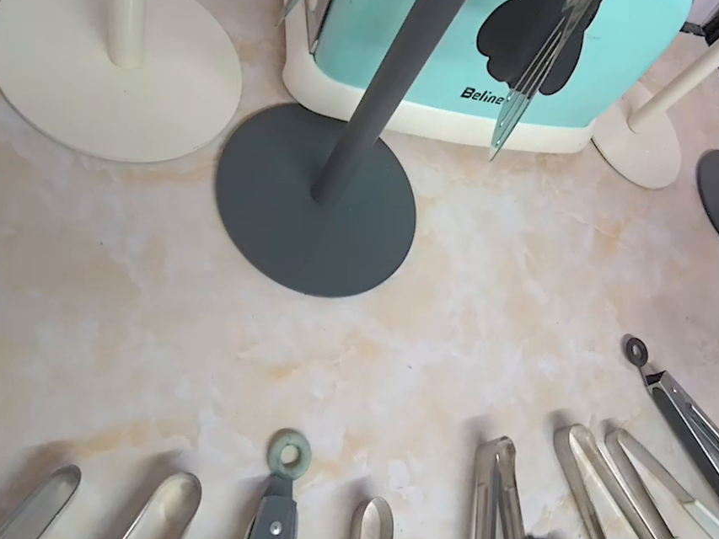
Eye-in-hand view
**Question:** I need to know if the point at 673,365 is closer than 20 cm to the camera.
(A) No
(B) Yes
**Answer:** A

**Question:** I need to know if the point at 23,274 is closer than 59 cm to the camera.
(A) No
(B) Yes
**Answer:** B

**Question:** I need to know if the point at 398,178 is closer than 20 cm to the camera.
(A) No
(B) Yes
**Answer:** A

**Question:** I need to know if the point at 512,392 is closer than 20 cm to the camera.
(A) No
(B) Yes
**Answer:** A

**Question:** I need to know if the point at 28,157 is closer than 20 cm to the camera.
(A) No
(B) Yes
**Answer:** A

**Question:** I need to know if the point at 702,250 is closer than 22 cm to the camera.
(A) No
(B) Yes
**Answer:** A

